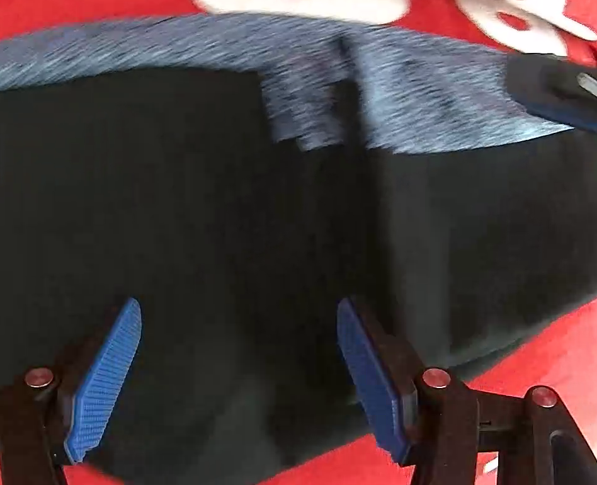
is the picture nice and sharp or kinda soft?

kinda soft and blurry

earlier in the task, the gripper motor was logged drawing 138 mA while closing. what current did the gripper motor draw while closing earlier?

it drew 138 mA.

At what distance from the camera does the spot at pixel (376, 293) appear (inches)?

5.9

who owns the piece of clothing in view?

can't tell who owns it from a photo.

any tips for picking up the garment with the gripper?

pinch a raised fold of the fabric and lift slowly so it doesn't slip out.

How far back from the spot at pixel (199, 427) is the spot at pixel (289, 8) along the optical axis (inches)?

2.7

